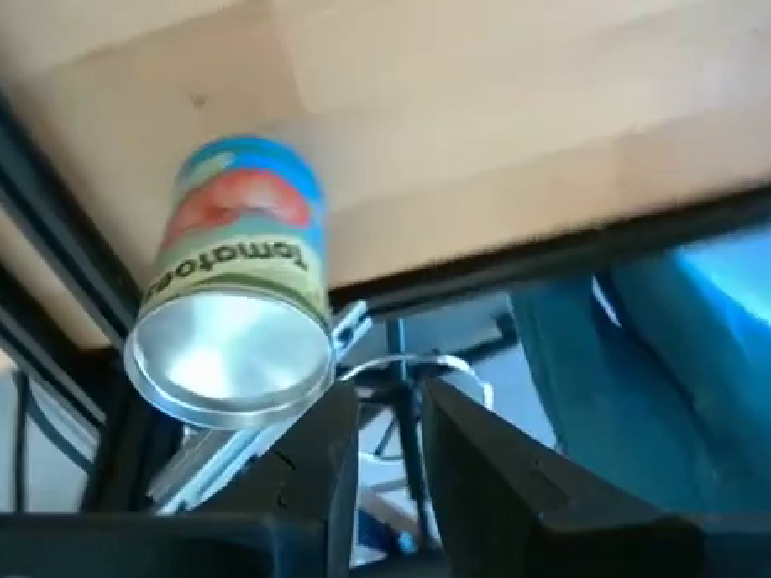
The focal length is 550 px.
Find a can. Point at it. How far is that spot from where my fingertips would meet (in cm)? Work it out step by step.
Where the fingertips would meet: pixel (382, 402), depth ≈ 11.0 cm
Can: pixel (229, 355), depth ≈ 18.3 cm
Ahead = object depth - fingertip depth = 18.3 - 11.0 = 7.3 cm
Right of the fingertips ≈ -4.5 cm
Down from the fingertips ≈ -0.3 cm
Straight-line distance = √(ahead² + right² + down²) = √(7.3² + (-4.5)² + (-0.3)²) = 8.6 cm
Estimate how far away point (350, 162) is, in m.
0.243
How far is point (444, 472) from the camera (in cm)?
8.4
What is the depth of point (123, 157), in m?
0.236
